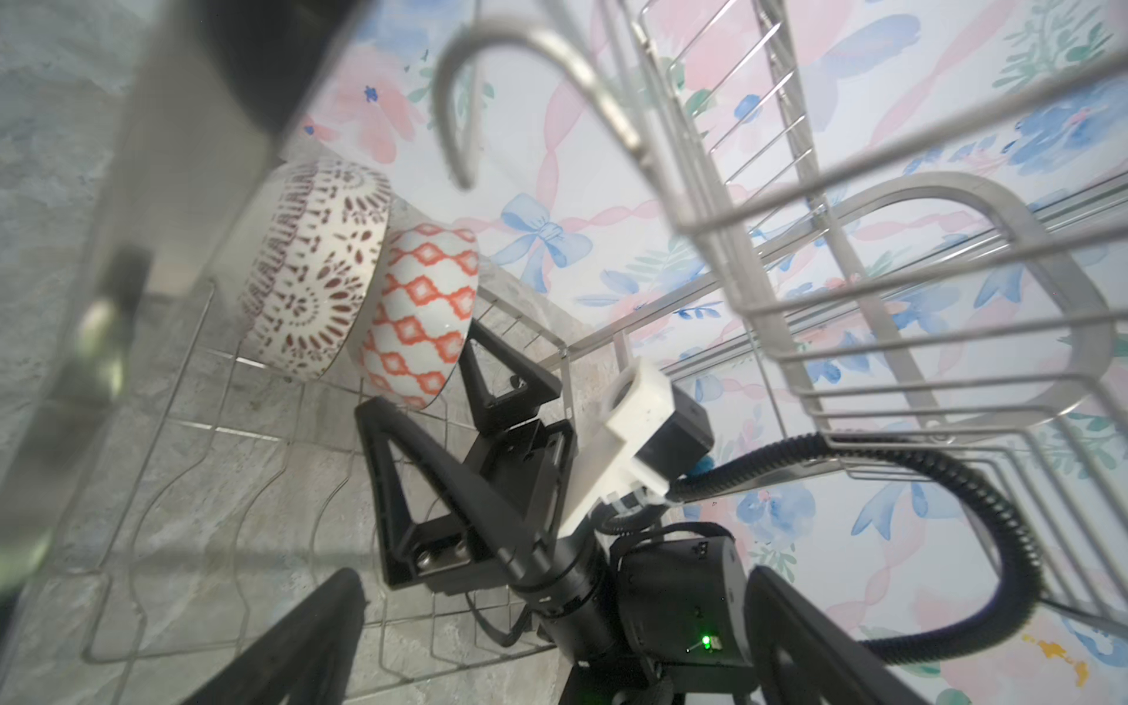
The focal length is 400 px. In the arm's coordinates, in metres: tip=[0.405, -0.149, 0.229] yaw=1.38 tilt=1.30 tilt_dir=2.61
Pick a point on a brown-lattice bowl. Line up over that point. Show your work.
Brown-lattice bowl: at (318, 262)
Going straight down, the gripper lands at: (221, 653)
Error right in the picture ~ -0.063 m (measured parallel to the ground, though from here the point appears right of the landing spot)
Error up in the picture ~ 0.107 m
Picture right, in the arm's axes = (cos(yaw), sin(yaw)) = (cos(1.38), sin(1.38)) = (0.190, 0.982)
Picture up, in the arm's axes = (-sin(yaw), cos(yaw)) = (-0.982, 0.190)
Move = error right * picture right + error up * picture up = -0.063 * (0.190, 0.982) + 0.107 * (-0.982, 0.190) = (-0.117, -0.042) m
Target = tip + move = (0.405, -0.149) + (-0.117, -0.042) = (0.288, -0.191) m
Distance to move = sqrt((-0.117)**2 + (-0.042)**2) = 0.124 m
Lined up before moving (within 0.02 m)? 0.124 >= 0.02, so no
